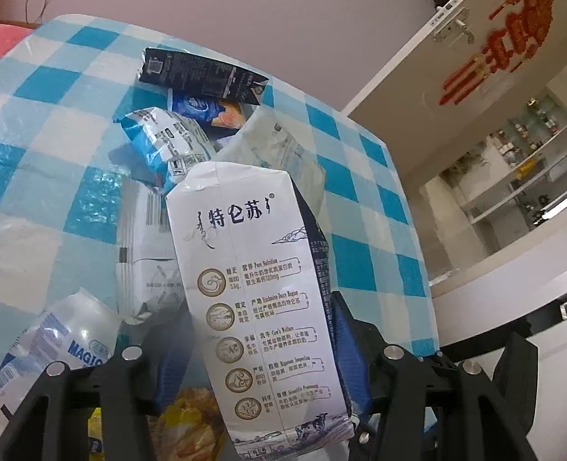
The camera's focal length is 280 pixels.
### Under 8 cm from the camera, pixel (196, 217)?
No.

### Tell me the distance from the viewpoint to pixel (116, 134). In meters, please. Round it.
It's roughly 0.19 m from the lens.

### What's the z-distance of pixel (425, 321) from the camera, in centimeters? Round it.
31 cm.

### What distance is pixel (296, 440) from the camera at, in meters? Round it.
That's 0.10 m.

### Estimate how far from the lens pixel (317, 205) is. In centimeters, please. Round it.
Somewhere near 20 cm.

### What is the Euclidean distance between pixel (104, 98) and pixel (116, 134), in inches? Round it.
The distance is about 2 in.

